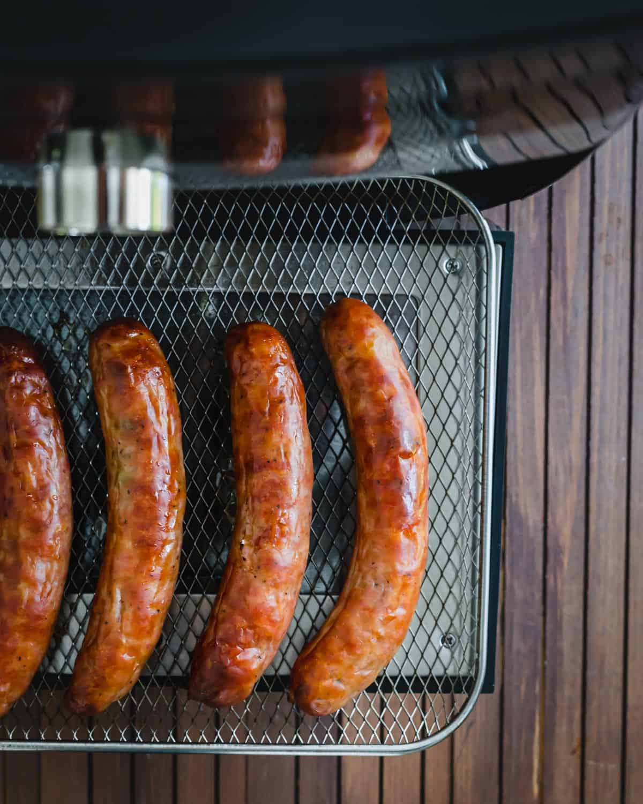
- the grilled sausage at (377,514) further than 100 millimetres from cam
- yes
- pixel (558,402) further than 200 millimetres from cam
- yes
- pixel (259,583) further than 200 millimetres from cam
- yes
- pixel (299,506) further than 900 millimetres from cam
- no
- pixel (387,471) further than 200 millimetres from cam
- yes
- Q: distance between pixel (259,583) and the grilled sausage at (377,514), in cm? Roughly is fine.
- 5 centimetres
